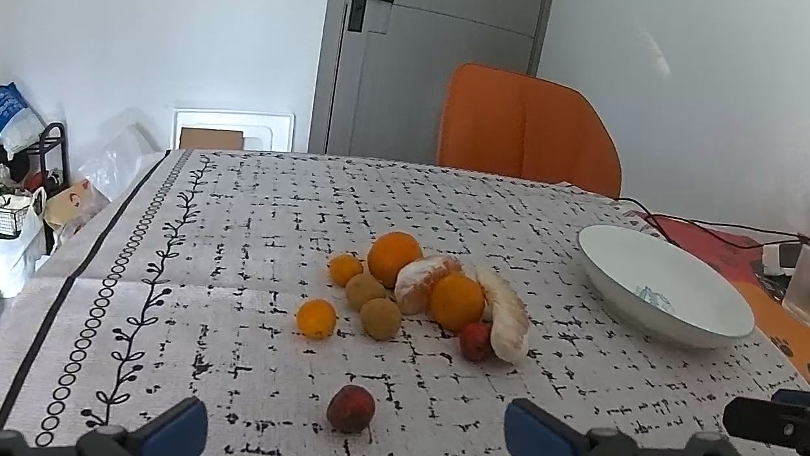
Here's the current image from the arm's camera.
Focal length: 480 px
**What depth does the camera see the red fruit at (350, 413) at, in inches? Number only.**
9

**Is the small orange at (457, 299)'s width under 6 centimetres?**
yep

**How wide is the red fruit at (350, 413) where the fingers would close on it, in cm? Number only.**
2

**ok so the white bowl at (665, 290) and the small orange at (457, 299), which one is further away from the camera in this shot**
white bowl

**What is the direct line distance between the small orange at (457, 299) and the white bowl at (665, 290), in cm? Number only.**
28

